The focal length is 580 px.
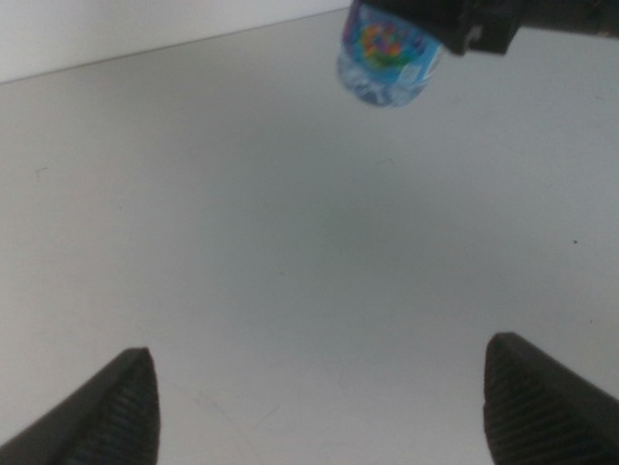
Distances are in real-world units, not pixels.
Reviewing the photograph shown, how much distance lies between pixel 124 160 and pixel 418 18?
0.262 m

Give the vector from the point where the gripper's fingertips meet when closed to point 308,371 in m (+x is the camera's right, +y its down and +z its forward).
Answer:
(-0.005, 0.057, 0.244)

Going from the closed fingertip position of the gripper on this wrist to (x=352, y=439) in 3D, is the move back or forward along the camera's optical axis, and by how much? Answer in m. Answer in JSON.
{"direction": "forward", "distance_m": 0.219}

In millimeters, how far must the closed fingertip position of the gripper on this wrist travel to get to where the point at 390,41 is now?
256

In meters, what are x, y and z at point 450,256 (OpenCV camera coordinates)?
(0.103, 0.017, 0.424)

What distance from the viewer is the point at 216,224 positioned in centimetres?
43.2

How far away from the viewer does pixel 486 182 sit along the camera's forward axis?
47.1 cm

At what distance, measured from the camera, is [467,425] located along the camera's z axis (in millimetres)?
346

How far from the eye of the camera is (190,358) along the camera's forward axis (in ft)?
1.197

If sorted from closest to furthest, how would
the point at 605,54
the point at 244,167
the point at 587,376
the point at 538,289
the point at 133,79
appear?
the point at 587,376 → the point at 538,289 → the point at 244,167 → the point at 133,79 → the point at 605,54

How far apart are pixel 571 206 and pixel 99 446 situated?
1.467ft

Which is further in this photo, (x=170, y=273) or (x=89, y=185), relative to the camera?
(x=89, y=185)

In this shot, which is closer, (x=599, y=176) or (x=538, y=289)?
(x=538, y=289)

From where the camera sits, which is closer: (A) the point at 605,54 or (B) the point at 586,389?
(B) the point at 586,389

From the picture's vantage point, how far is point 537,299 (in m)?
0.405

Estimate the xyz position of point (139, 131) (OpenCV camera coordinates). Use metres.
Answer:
(-0.140, -0.084, 0.487)

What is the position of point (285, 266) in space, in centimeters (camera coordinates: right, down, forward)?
(-1.7, 2.4, 41.1)

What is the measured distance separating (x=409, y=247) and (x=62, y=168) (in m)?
0.273

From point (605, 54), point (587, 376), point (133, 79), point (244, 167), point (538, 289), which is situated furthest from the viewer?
point (605, 54)

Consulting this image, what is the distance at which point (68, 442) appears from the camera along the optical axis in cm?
8.1

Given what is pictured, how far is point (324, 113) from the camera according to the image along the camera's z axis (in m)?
0.511

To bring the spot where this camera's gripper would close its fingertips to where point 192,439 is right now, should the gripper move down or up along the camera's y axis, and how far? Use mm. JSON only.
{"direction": "down", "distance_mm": 89}

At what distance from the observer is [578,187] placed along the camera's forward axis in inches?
18.67

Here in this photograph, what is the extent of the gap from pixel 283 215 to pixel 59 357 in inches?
7.03

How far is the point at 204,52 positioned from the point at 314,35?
10.9 cm

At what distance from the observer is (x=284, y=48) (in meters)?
0.564

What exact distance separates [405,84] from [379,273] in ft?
0.431
